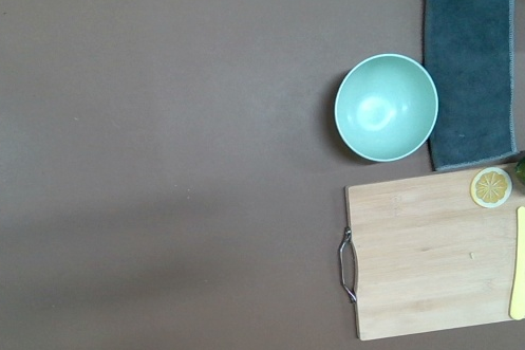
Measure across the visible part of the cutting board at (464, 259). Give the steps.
Real span ≈ 23.8 cm
Opposite edges: (453, 172), (474, 325)
Span in pixels = √((474 − 453)² + (325 − 172)²) = 154 px
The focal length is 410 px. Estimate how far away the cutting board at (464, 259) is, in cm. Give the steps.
Distance from the camera = focal length × real span / span in pixels = 410 × 23.8 / 154 = 63.4 cm
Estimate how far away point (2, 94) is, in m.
0.555
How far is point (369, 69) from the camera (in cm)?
53.1
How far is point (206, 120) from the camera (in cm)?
56.7
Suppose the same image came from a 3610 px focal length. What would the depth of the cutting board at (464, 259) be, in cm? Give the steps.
Distance from the camera = focal length × real span / span in pixels = 3610 × 23.8 / 154 = 557.9 cm
